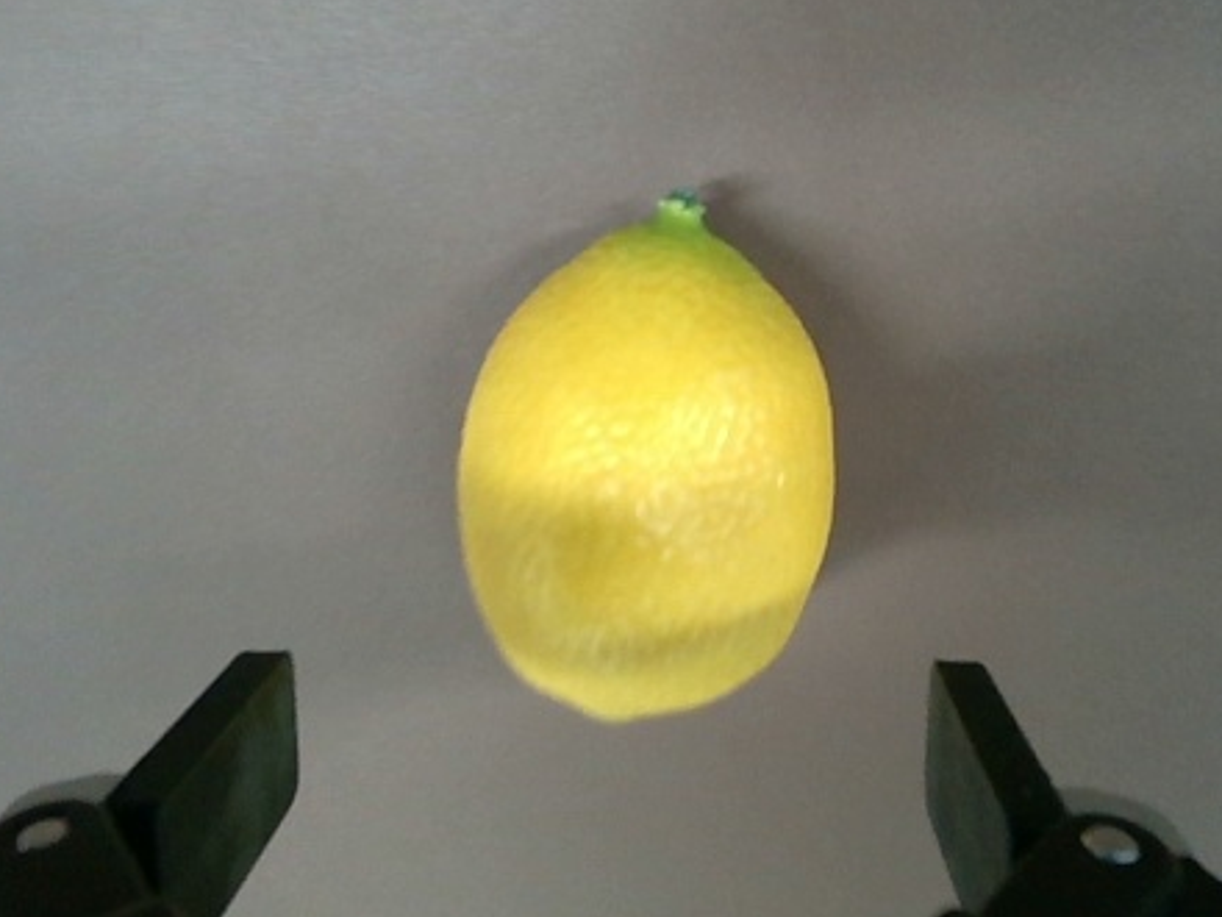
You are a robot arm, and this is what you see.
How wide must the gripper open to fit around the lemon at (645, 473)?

about 7.0 cm

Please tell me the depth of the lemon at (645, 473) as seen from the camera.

about 16.4 cm

